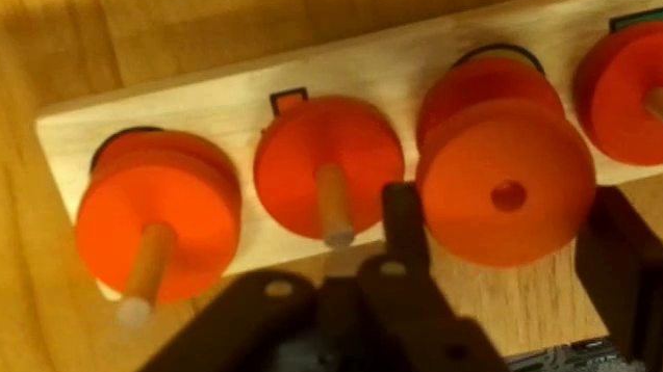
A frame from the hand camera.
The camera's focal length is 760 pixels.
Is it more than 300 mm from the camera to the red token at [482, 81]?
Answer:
No
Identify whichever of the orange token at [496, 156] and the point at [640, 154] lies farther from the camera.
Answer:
point at [640, 154]
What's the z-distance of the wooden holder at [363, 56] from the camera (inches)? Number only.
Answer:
7.0
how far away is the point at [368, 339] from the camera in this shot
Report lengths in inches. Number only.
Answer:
4.6
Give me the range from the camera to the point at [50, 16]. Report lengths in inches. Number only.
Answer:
7.2
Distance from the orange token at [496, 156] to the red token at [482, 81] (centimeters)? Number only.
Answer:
2.3
